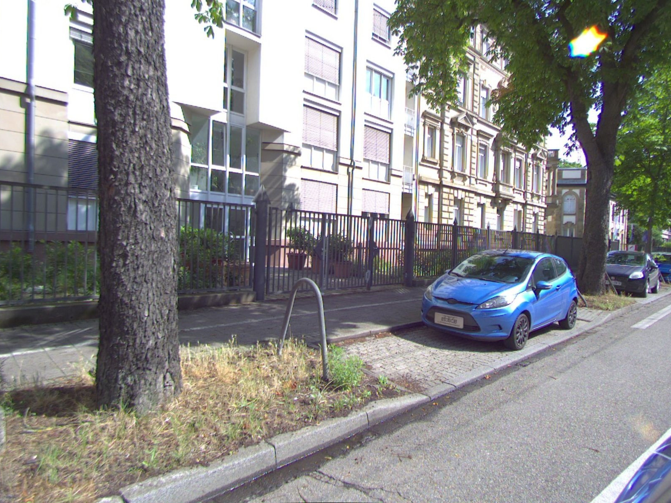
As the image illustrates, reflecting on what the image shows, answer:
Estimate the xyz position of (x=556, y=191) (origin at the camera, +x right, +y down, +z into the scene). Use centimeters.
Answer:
(1889, -493, 3576)

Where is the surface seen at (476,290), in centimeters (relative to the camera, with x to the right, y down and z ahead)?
(220, 58, 652)

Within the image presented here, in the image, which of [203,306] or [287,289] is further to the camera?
[287,289]

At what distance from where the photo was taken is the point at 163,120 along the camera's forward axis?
10.5 feet

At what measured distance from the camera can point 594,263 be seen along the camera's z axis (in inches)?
449

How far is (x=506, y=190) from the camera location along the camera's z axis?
97.5ft

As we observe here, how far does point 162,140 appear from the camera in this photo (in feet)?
10.4

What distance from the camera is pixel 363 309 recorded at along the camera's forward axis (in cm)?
824

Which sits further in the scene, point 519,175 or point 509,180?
point 519,175

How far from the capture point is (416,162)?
22.7 m

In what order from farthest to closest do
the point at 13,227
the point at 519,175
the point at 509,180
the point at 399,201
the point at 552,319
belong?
the point at 519,175 → the point at 509,180 → the point at 399,201 → the point at 552,319 → the point at 13,227

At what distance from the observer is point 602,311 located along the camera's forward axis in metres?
9.83

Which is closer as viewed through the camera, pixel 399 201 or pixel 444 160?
pixel 399 201

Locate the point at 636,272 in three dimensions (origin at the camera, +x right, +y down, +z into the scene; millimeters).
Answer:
(9791, 648, 13631)

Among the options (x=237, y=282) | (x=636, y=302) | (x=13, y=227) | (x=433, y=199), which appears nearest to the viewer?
(x=13, y=227)

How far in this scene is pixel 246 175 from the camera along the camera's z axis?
18324mm

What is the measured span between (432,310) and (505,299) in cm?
112

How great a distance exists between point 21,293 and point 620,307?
1233cm

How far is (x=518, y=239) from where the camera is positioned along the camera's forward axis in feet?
59.8

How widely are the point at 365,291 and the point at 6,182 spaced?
785cm

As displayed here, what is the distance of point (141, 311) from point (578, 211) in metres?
47.4

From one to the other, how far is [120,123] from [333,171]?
15.5 metres

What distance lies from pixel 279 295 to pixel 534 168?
101 feet
